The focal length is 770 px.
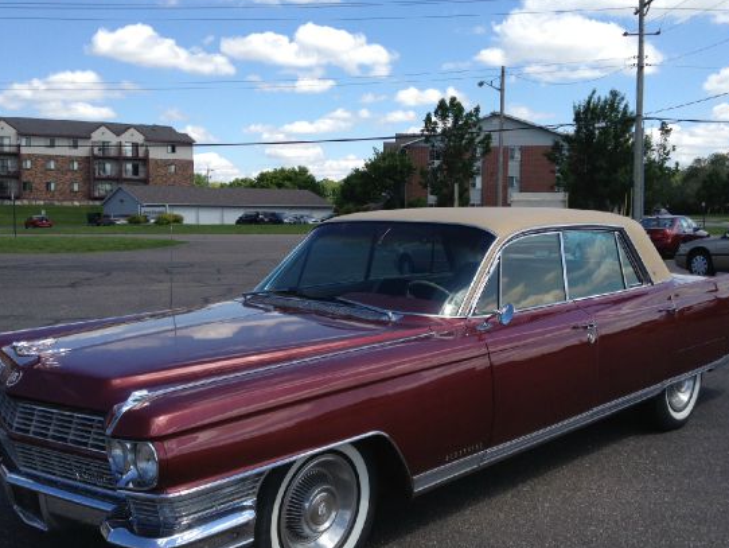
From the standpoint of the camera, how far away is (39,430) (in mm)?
2927

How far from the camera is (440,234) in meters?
4.29

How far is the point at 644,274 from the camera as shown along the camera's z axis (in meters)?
5.10

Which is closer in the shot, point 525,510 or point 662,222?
point 525,510

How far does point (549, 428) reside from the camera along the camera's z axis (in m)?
3.98

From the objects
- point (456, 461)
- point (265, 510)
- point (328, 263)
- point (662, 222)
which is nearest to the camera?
point (265, 510)

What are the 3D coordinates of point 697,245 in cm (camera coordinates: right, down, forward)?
(742, -63, 1721)

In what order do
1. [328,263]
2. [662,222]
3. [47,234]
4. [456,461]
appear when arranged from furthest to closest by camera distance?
[47,234]
[662,222]
[328,263]
[456,461]

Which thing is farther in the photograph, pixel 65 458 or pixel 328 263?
pixel 328 263

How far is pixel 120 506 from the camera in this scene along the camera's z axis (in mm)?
2666

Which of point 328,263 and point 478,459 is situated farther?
point 328,263

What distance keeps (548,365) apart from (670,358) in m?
1.37

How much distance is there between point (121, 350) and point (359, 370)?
3.27ft

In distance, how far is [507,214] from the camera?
14.5ft

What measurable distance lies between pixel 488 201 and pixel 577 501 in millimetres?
74337

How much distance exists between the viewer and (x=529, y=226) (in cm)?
437

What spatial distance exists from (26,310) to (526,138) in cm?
6904

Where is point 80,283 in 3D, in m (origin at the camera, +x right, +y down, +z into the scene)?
(-5.83, 0.19, 15.76)

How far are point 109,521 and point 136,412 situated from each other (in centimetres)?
42

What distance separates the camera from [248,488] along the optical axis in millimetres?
2707

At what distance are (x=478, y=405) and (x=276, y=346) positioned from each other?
973 millimetres

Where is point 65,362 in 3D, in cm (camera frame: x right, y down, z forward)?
(-118, 35, 303)

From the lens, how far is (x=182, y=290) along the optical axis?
1430 cm
